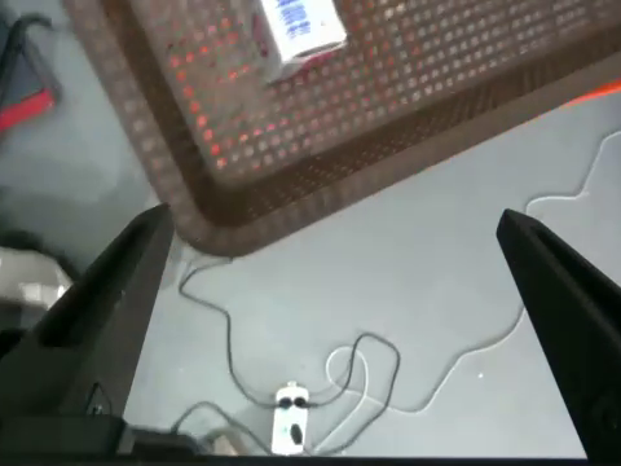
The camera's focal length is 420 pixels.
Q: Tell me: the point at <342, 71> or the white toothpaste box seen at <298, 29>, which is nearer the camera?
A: the white toothpaste box seen at <298, 29>
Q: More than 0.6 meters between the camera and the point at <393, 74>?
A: nope
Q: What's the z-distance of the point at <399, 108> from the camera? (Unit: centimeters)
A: ~38.3 centimeters
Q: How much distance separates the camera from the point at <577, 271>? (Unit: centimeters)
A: ~10.0 centimeters
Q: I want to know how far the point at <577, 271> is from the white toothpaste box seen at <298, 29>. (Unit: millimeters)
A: ~239 millimeters
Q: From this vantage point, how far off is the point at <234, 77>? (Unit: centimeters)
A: ~33.1 centimeters
